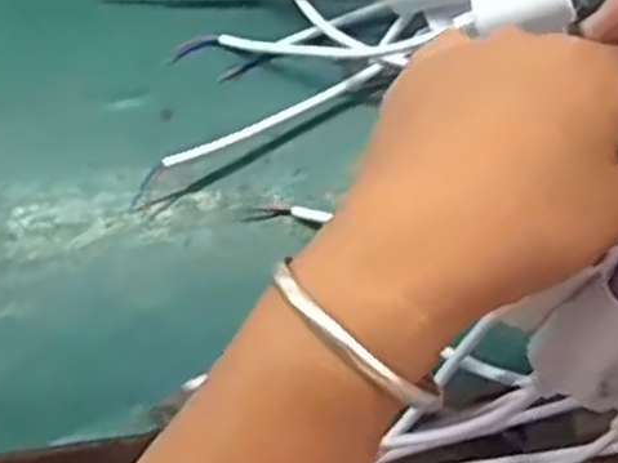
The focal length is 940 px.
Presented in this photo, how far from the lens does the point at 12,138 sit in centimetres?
50.3

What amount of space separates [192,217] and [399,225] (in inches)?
9.35

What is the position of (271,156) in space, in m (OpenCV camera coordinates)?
(-0.017, -0.036, 0.468)

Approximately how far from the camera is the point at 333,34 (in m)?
0.465

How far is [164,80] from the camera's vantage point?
0.495 metres

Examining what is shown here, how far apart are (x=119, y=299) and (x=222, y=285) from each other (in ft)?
0.156

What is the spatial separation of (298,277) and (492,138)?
63mm

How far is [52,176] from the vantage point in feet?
1.612

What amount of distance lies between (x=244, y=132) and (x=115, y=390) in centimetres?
13.4

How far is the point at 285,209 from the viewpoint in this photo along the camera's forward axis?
1.496 ft

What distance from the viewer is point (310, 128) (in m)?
0.467

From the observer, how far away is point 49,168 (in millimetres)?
492

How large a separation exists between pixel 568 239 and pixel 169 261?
10.12 inches

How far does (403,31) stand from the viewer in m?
0.463

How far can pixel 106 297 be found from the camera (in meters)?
0.466

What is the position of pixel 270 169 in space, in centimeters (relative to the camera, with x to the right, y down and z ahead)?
(-1.7, -3.0, 46.5)

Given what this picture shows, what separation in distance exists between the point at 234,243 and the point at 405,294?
22.8cm

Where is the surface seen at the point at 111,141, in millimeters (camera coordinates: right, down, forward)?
(-94, -45, 489)
